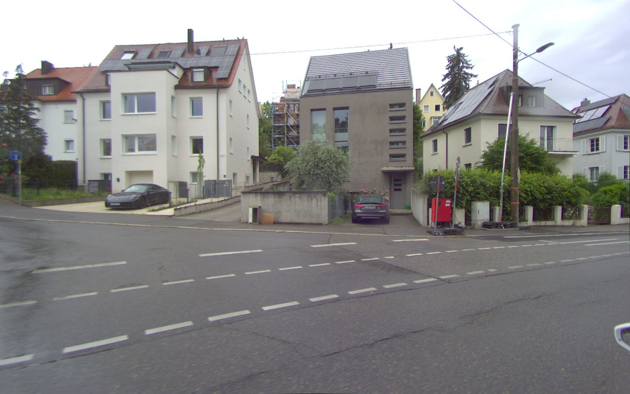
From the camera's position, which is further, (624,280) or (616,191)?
(616,191)

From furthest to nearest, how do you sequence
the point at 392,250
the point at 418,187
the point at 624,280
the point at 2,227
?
the point at 418,187, the point at 2,227, the point at 392,250, the point at 624,280

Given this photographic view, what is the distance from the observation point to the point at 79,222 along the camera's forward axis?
12.2m

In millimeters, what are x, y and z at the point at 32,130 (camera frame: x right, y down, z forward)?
(-19832, -4616, 22516)

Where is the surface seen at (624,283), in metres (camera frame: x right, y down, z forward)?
(5.41, 1.43, 5.69)

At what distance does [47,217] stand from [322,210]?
1162 centimetres

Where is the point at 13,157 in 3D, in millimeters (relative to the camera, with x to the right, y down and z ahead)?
(-16770, -2251, 17843)

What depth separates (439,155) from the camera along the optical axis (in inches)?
1284

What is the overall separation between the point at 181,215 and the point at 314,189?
6428 millimetres

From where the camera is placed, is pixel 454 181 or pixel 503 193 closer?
pixel 454 181

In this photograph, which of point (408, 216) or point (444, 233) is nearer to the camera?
point (444, 233)

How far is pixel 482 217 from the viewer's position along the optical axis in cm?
1485

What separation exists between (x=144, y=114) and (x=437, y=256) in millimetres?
24639

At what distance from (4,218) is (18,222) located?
1.68m

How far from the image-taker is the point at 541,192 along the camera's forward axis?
17076mm

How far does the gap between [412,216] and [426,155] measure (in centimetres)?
2026

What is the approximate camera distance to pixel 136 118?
80.8 ft

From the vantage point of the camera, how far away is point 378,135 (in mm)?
22045

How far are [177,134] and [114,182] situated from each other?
587 cm

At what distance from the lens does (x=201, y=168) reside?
84.7 feet

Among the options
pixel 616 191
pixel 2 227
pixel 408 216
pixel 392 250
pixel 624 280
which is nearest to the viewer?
pixel 624 280

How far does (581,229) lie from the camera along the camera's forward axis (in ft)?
47.3

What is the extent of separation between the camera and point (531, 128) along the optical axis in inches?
1079
